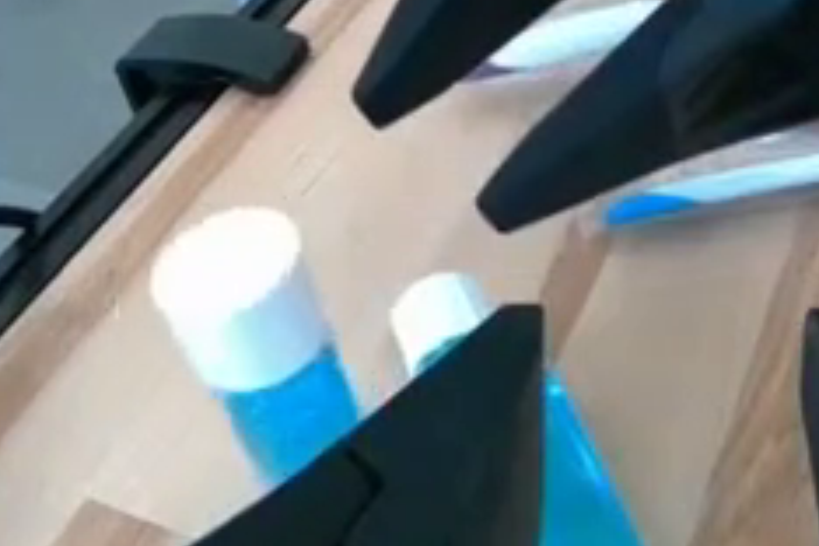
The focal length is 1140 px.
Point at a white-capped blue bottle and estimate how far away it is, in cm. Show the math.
Location: (229, 281)
Endpoints: (201, 372), (321, 307)
Span in the image = sqrt((321 - 201)^2 + (372 - 307)^2) = 136 px
Physical span ≈ 2.2 cm
Depth = focal length * physical span / span in the image = 1140 * 2.2 / 136 = 18.4 cm
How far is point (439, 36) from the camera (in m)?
0.210
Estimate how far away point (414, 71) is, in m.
0.210
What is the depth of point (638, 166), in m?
0.198
